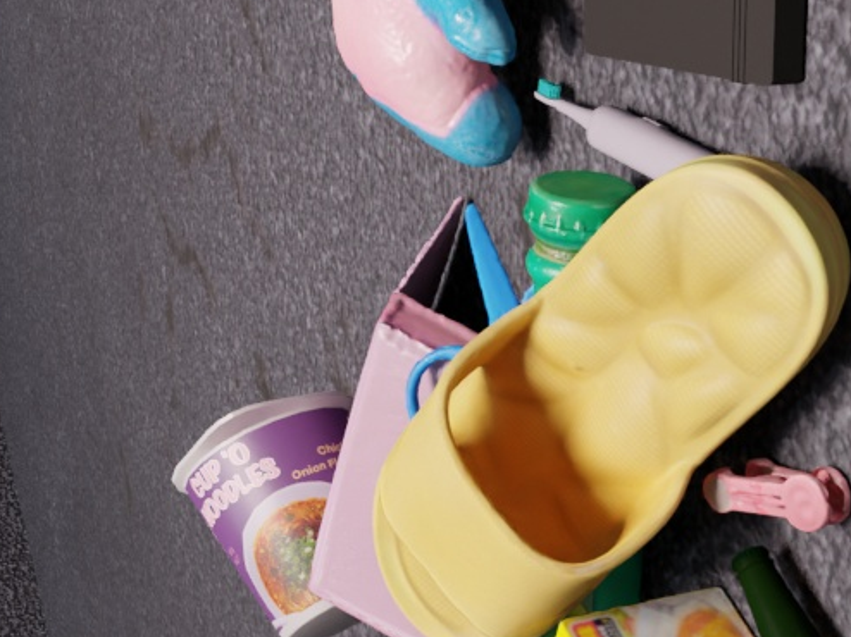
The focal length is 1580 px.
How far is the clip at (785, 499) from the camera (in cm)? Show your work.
Endpoints: (701, 486), (850, 503)
True size ≈ 5.4 cm
Size in the image = √((850 - 701)² + (503 - 486)²) = 150 px
Depth = focal length · true size / size in the image = 1580 · 5.4 / 150 = 56.9 cm
